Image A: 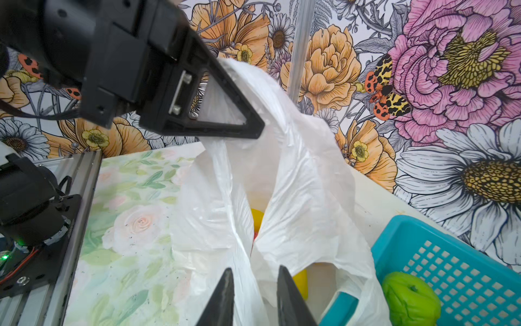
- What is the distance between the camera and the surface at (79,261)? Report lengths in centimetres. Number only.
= 31.4
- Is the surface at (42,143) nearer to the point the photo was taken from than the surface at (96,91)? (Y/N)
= N.
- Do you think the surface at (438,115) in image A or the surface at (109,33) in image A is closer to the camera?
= surface at (109,33) in image A
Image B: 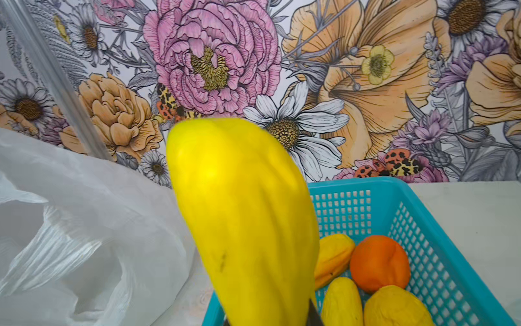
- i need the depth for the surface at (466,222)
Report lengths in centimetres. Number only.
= 35.9
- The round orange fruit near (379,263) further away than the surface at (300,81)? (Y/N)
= N.
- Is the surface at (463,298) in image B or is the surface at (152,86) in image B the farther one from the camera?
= surface at (152,86) in image B
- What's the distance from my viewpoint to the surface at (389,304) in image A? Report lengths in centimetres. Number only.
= 24.1
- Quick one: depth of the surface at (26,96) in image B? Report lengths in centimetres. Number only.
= 64.0
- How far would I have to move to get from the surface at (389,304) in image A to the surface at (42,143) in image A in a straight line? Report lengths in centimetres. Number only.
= 85.5
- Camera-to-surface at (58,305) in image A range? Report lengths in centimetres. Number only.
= 26.4
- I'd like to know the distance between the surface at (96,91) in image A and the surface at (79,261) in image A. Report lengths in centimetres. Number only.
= 36.8
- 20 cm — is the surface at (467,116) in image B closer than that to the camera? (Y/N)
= N.
